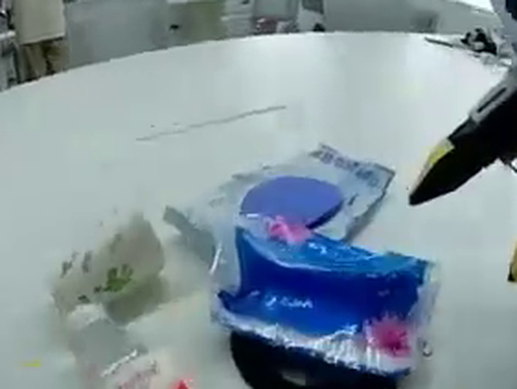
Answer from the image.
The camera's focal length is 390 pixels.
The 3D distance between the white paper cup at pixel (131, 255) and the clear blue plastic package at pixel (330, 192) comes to 21 centimeters.
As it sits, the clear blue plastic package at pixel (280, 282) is 6 centimeters tall.
